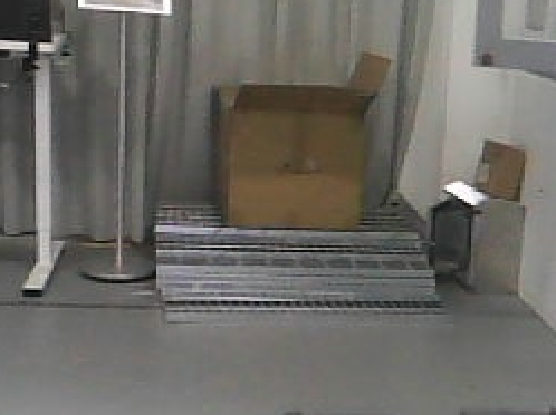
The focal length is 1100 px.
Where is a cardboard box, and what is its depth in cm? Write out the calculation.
Pixel: (291, 143)
Endpoints: (303, 85), (303, 226)
Apparent span = 226 - 85 = 141 px
Real span ≈ 51.0 cm
Distance from the camera = focal length * real span / apparent span = 1100 * 51.0 / 141 = 397.9 cm
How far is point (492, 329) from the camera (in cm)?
371.4
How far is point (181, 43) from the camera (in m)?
4.30
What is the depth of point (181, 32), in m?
4.29
